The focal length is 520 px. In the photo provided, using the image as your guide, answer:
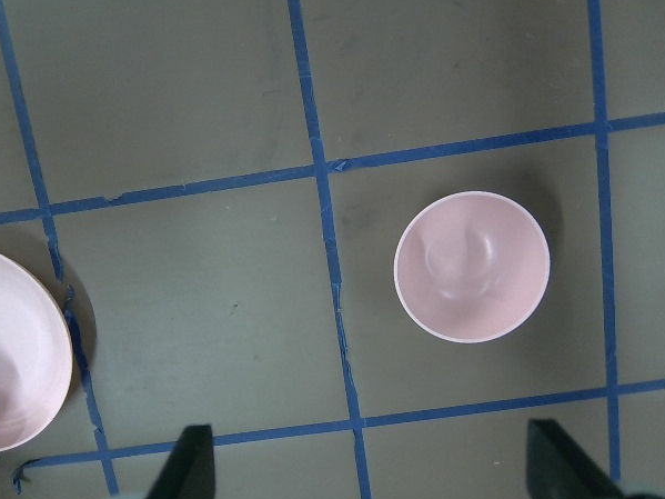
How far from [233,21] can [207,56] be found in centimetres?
3.4

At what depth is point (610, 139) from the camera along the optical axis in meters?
0.422

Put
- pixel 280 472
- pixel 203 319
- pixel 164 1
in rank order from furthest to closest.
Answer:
pixel 280 472 → pixel 203 319 → pixel 164 1

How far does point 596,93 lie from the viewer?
0.415 meters

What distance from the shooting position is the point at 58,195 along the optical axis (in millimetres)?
435

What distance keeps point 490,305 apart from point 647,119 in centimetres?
19.7

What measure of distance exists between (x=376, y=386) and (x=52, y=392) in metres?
0.287

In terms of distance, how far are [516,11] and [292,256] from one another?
0.265 meters

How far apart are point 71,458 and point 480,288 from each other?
40.9 cm

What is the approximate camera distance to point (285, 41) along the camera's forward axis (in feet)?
1.343

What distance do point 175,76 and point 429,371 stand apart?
333mm

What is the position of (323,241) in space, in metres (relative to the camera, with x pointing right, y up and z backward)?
(-0.008, 0.007, -0.442)

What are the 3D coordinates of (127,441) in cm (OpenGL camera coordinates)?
(-19.2, -18.0, -47.9)

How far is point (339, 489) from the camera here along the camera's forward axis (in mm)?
488

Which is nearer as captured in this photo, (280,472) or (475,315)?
(475,315)

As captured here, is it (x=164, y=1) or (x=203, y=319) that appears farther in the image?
(x=203, y=319)

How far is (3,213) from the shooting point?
1.438 feet

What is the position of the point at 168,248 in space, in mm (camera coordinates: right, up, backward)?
(-141, 1, -442)

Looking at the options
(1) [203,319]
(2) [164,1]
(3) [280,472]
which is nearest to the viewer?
(2) [164,1]

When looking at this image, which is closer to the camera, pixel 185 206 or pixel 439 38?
pixel 439 38

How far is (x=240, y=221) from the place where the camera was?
0.438 meters

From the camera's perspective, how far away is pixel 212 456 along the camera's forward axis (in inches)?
5.81

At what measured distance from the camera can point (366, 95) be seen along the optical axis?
0.417 meters
